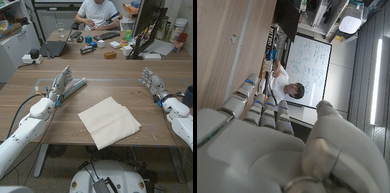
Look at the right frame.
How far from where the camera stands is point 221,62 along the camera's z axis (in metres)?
0.209

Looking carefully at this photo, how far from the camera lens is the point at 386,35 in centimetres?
187.3

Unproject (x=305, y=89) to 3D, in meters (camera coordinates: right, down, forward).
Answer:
(0.220, -0.116, 2.094)

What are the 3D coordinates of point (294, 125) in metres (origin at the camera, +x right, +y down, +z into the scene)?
(0.005, 0.177, 0.785)

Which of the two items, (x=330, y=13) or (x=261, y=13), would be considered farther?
(x=330, y=13)

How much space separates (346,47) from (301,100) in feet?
4.896

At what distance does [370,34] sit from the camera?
2.237 meters

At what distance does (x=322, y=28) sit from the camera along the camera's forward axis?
7.858 ft

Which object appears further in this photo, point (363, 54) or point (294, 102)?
point (363, 54)

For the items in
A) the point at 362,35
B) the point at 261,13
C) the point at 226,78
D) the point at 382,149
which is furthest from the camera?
the point at 362,35

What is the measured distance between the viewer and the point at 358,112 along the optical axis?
2.104 metres

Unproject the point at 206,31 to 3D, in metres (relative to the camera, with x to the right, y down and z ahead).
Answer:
(-0.116, -0.080, 0.159)

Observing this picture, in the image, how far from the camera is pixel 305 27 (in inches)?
93.67

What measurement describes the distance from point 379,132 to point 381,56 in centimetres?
100.9

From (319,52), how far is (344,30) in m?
0.500

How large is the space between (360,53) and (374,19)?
0.561m

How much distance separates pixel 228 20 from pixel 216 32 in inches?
1.61

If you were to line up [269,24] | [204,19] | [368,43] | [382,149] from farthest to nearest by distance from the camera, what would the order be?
[368,43] → [382,149] → [269,24] → [204,19]

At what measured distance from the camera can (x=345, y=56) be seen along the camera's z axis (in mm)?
2524

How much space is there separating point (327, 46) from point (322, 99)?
0.912 metres

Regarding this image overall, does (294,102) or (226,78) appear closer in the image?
(226,78)

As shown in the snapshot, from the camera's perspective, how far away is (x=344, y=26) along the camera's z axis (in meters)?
1.945

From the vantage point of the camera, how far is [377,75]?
5.635 feet
